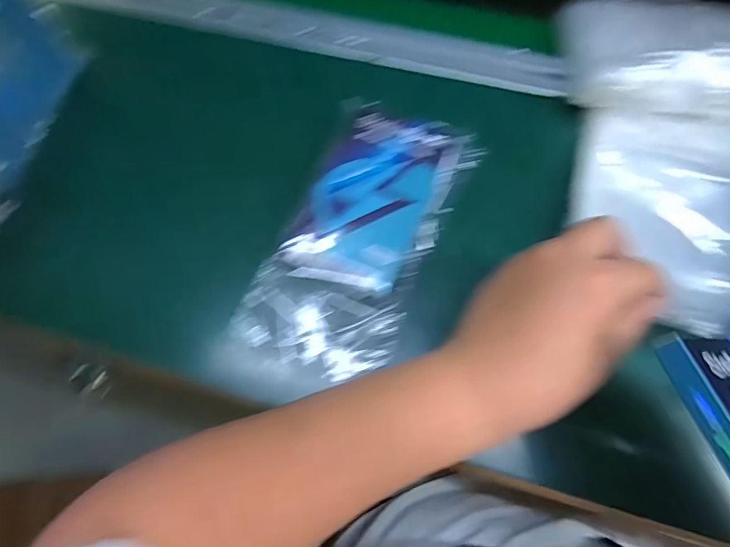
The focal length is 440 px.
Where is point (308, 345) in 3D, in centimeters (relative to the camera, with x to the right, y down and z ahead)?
(-3.7, 4.6, 28.0)

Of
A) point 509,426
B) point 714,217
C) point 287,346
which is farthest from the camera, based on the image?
point 714,217

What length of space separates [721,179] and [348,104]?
0.279 meters

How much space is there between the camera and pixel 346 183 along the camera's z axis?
0.999 ft

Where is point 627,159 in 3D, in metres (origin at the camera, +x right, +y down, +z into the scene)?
(0.199, -0.087, 0.333)

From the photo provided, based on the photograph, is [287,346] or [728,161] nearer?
[287,346]

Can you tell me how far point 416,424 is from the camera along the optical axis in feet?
0.673

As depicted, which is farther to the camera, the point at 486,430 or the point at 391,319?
the point at 391,319

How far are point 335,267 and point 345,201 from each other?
0.153 ft

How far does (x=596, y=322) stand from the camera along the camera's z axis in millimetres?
194

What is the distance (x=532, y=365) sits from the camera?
0.659 feet

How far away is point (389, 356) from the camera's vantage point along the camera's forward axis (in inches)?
11.05

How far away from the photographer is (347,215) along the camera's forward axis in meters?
0.299

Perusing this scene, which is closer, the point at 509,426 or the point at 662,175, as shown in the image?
the point at 509,426

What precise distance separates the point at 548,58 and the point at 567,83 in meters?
0.035

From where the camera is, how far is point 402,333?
11.17 inches

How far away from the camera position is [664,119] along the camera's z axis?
0.333 m

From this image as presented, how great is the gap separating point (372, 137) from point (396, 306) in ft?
0.410

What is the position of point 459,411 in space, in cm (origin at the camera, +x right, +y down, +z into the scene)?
(4.4, 6.4, 20.4)

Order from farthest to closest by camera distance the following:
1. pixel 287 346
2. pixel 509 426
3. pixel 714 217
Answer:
pixel 714 217, pixel 287 346, pixel 509 426

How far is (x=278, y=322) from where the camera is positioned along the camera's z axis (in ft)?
0.916

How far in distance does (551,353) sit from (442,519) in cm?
18.4

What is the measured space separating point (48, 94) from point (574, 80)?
1.355ft
